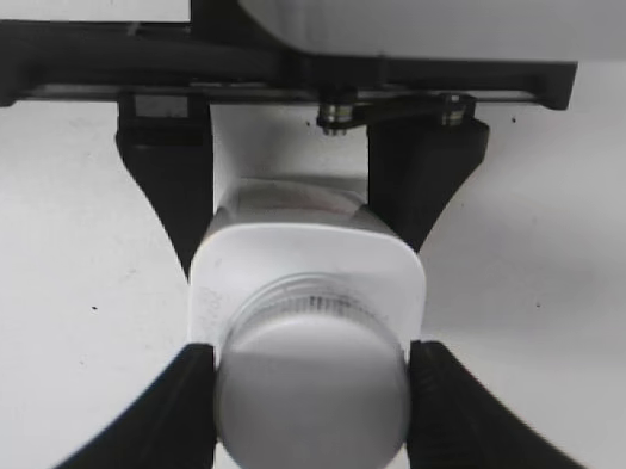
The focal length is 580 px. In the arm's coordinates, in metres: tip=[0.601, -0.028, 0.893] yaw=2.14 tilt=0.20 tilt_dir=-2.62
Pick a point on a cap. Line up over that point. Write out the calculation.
Cap: pixel (311, 419)
Spot straight below the gripper: (314, 387)
Offset right in the image ≈ -0.001 m
Offset up in the image ≈ -0.003 m
Image right, in the arm's axes = (cos(yaw), sin(yaw)) = (cos(2.14), sin(2.14)) = (-0.539, 0.842)
Image up, in the arm's axes = (-sin(yaw), cos(yaw)) = (-0.842, -0.539)
Move = offset right × image right + offset up × image up = -0.001 × (-0.539, 0.842) + (-0.003) × (-0.842, -0.539) = (0.003, 0.001) m
Goal = tip + move = (0.601, -0.028) + (0.003, 0.001) = (0.604, -0.027) m
Length of the move = √(0.003² + 0.001²) = 0.003 m
Lined up to begin with (within 0.02 m)? 0.003 < 0.02, so yes
